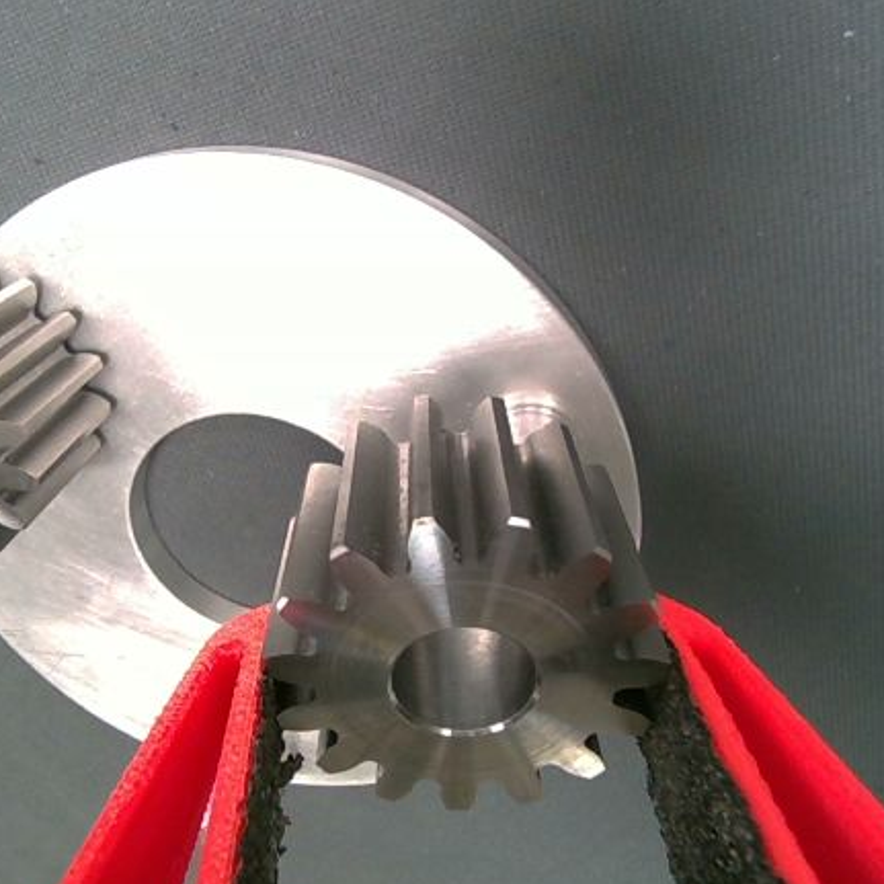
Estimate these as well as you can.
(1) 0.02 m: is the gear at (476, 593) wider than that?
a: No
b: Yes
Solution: b: Yes
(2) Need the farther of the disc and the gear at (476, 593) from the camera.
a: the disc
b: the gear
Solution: a: the disc
